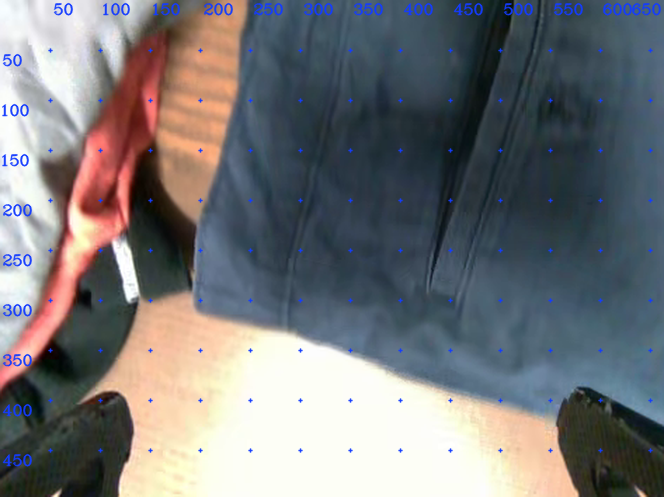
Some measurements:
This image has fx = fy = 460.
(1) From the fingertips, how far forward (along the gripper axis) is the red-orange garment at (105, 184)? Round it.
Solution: 11 centimetres.
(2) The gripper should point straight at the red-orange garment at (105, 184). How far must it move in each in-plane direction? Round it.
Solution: Left: 10 centimetres, up: 1 centimetre.
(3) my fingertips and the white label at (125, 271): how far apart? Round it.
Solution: 14 centimetres.
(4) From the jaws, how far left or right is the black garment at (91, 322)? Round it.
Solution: Left: 12 centimetres.
